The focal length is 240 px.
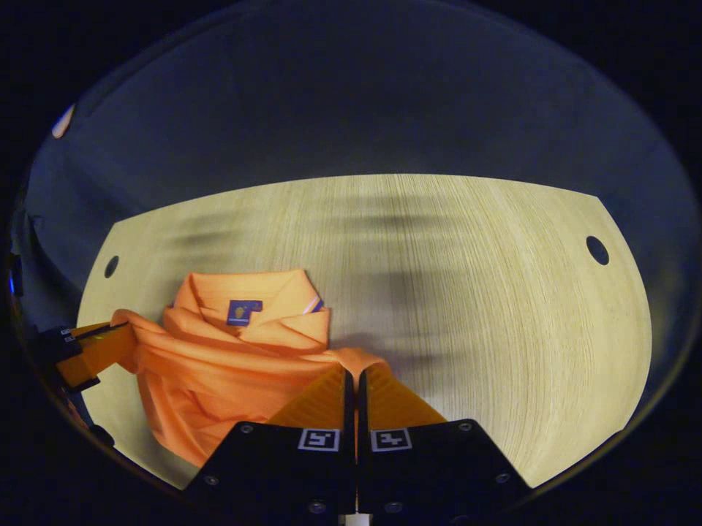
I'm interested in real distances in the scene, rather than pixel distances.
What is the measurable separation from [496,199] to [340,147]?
0.21m

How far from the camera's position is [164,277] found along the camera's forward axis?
243mm

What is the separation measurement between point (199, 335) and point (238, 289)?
0.222 ft

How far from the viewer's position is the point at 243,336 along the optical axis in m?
0.18

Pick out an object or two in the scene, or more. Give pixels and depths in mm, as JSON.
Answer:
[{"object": "shirt", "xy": [225, 369], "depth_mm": 161}]

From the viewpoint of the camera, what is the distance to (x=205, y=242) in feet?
0.88

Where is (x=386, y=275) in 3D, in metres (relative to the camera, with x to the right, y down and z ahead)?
(0.033, 0.013, 0.217)

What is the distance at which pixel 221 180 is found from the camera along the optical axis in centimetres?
30.3

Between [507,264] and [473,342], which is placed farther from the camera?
[507,264]

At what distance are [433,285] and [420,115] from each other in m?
0.20

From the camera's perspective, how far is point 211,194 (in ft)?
1.09

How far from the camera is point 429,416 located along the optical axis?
7.8 cm

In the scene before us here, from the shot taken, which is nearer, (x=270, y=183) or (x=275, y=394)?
(x=275, y=394)

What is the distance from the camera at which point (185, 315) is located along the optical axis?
0.631 feet

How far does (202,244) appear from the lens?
0.880ft

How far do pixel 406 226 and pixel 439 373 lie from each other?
0.17 m

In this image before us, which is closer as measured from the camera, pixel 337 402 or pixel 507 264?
pixel 337 402

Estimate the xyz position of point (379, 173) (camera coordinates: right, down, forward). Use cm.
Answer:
(4.0, -14.0, 30.1)
